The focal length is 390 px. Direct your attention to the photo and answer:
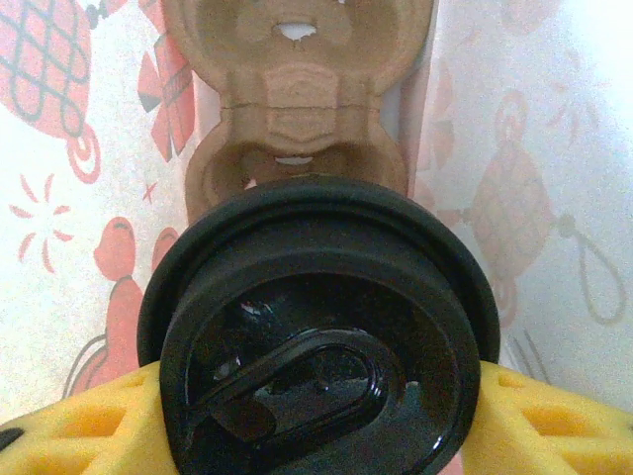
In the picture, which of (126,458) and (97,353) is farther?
(97,353)

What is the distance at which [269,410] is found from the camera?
0.279 ft

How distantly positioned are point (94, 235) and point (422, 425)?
9.9 centimetres

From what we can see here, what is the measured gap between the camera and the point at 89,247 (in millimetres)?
106

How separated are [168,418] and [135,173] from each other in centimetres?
8.5

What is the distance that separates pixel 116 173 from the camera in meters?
0.120

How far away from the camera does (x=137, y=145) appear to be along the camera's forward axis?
0.440 ft

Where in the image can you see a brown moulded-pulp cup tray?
(297, 109)

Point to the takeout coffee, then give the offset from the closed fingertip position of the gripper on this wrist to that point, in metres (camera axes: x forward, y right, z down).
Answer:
(316,336), offset (-0.016, -0.002, -0.016)

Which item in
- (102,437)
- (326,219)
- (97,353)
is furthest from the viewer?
(97,353)

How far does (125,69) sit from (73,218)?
0.055 m

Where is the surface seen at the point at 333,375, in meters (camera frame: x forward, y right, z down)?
(0.083, 0.003, 0.029)

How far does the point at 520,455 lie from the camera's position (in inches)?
2.59

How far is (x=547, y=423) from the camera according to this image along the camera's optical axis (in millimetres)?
63

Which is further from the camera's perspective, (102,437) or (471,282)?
(471,282)

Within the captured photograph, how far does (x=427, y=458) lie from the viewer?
86 millimetres

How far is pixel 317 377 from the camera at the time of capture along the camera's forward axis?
83 millimetres

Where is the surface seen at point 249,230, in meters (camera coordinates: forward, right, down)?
(0.081, -0.014, -0.002)

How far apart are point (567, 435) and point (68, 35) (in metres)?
0.138
